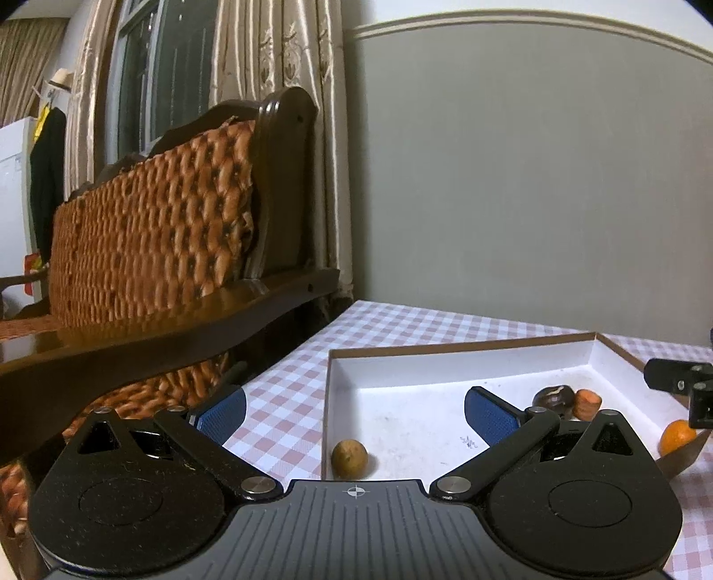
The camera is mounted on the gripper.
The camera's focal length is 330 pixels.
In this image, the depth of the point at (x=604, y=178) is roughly 39.8 centimeters.
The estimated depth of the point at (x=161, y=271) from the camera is 57.8 centimeters.
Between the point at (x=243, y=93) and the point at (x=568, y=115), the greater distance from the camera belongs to the point at (x=243, y=93).
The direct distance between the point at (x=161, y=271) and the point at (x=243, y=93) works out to 40.5 centimeters.
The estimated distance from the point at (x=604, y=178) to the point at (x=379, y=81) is 43.5 centimeters.
